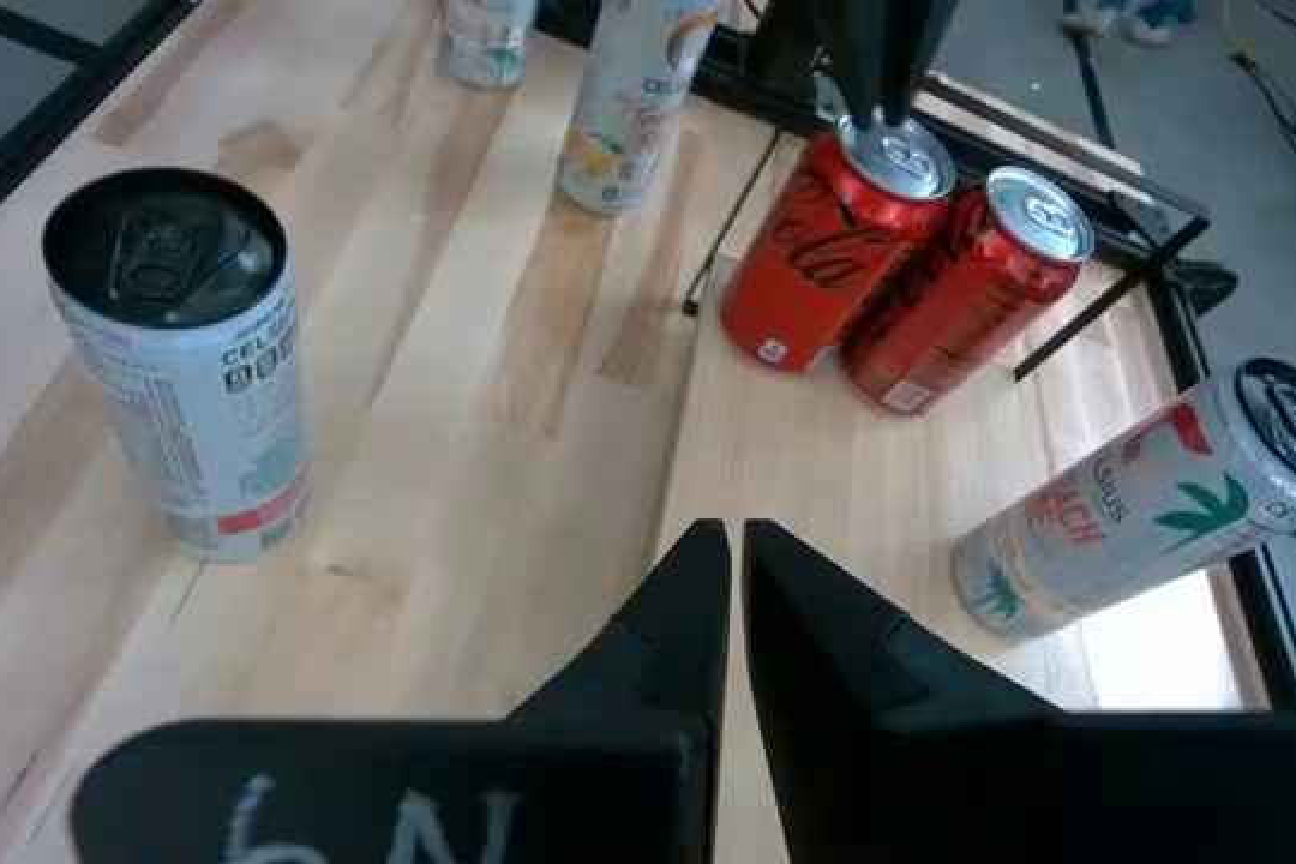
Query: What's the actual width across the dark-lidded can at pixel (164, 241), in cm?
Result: 5
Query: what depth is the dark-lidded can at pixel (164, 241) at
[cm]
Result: 20
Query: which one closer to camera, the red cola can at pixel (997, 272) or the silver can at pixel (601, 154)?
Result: red cola can
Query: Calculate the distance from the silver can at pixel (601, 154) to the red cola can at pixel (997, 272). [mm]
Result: 231
